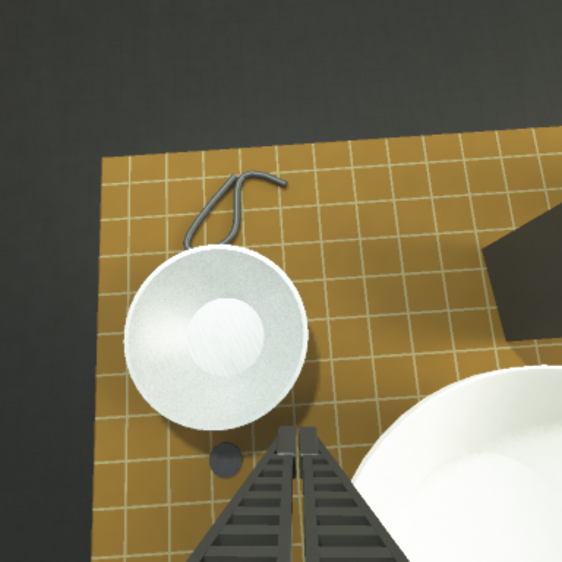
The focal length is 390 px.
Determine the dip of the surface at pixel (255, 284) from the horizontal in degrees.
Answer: 50 deg
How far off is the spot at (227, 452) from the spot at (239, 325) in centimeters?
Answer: 9.8 cm
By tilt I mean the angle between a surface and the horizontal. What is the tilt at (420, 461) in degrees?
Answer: 38 deg
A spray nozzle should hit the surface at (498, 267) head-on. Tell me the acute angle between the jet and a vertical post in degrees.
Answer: 90 deg
